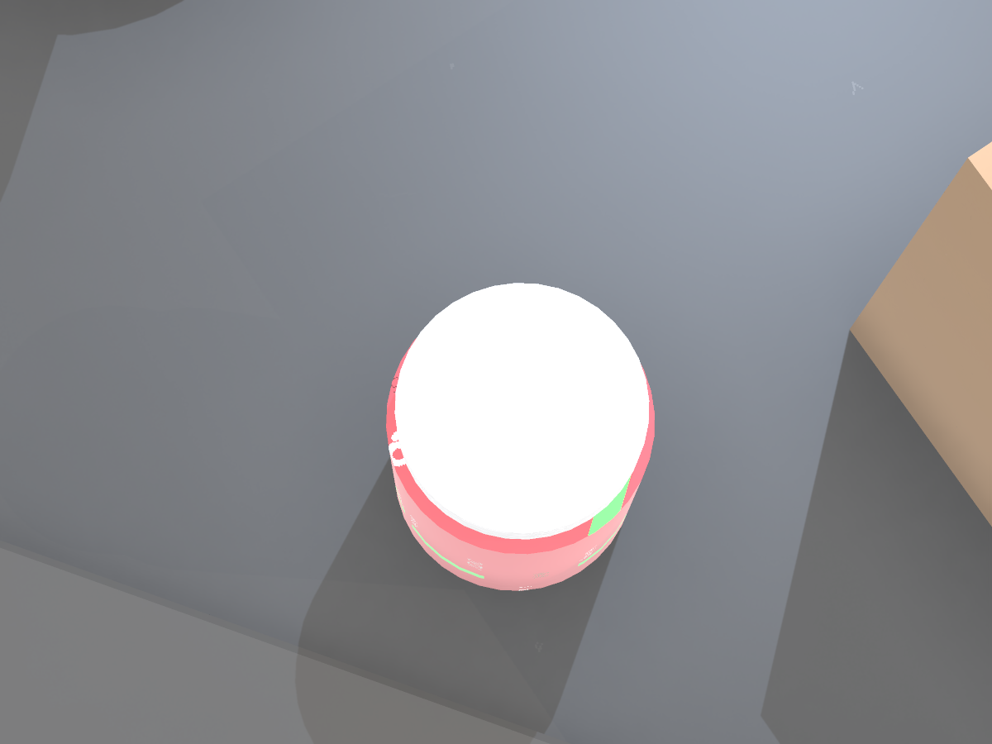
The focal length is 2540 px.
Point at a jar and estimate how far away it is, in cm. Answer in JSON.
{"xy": [518, 435], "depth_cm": 59.4}
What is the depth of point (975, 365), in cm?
62.2
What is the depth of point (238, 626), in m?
0.678
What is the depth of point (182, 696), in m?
0.672
